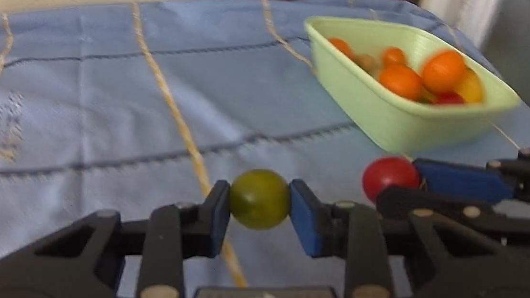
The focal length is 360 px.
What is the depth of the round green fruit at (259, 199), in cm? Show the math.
Real size: about 2.6 cm
Edge pixels: (259, 169), (259, 230)
Size in the image = 230 - 169 = 61 px
Depth = focal length * real size / size in the image = 360 * 2.6 / 61 = 15.3 cm
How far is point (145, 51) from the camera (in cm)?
34.7
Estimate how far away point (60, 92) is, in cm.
25.5
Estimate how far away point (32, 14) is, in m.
0.329
